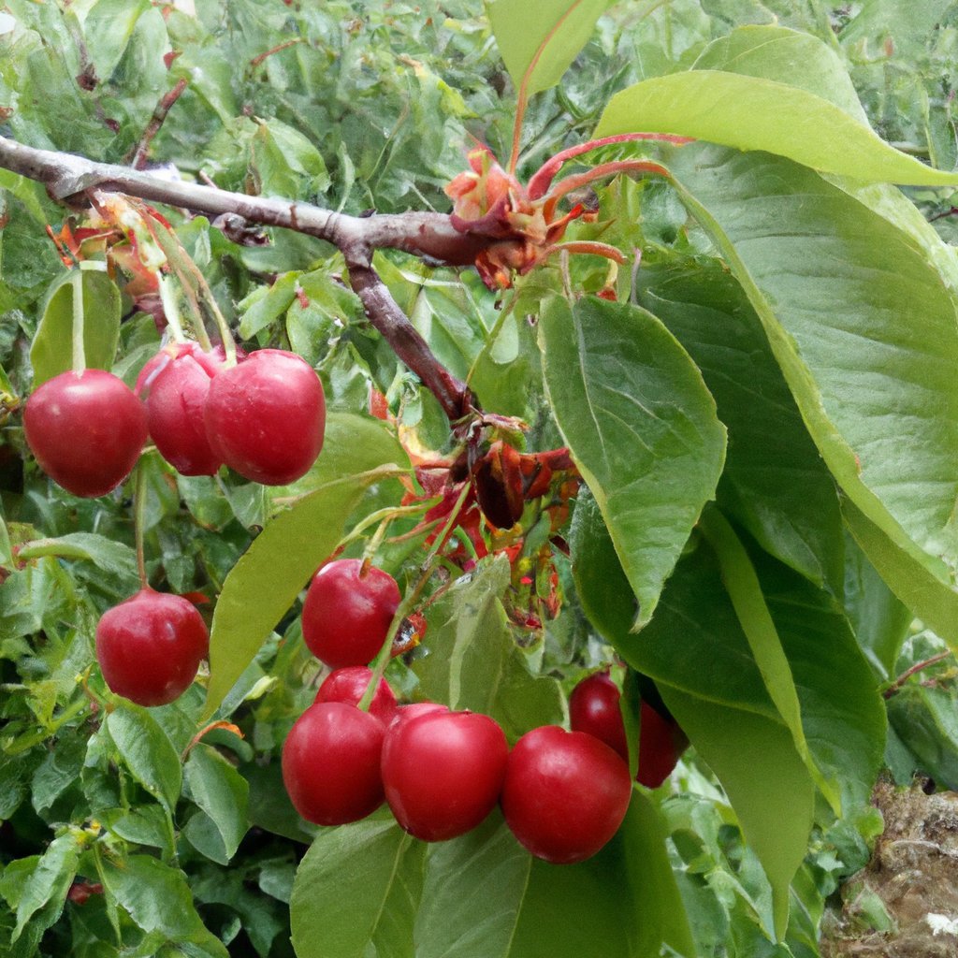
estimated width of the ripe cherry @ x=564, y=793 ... 1 in
